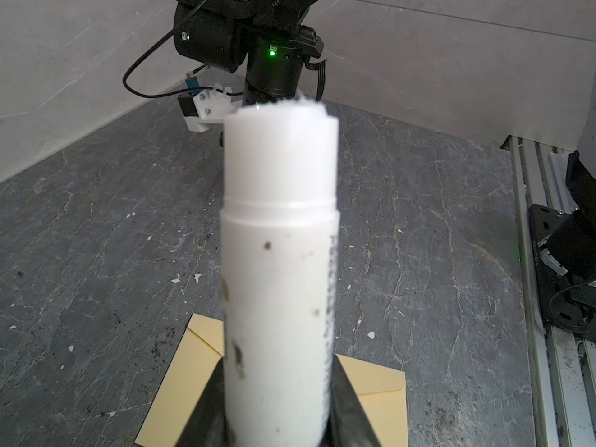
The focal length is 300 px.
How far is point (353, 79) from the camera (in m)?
0.699
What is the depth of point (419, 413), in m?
0.271
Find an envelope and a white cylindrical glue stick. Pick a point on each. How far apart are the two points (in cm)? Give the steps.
Envelope: at (376, 382), depth ≈ 28.5 cm
White cylindrical glue stick: at (280, 215), depth ≈ 5.4 cm
Offset in the image plane ≈ 18.1 cm
Depth offset = 28.5 - 5.4 = 23.1 cm
Distance = √(offset in the image plane² + depth offset²) = √(18.1² + 23.1²) = 29.3 cm
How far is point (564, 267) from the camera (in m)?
0.367
